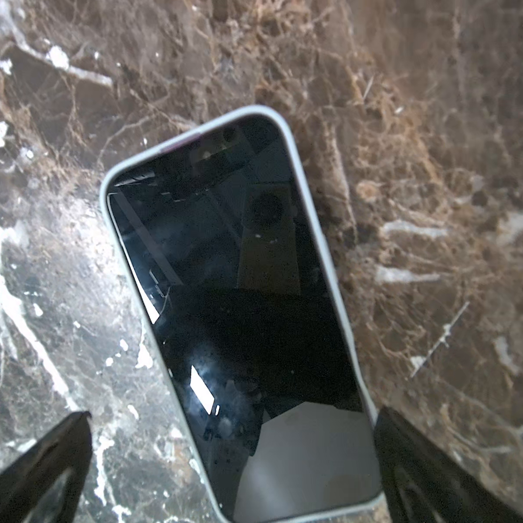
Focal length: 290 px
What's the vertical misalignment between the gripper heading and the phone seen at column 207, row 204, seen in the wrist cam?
6 cm up.
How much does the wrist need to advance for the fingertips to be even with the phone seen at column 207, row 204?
4 cm.
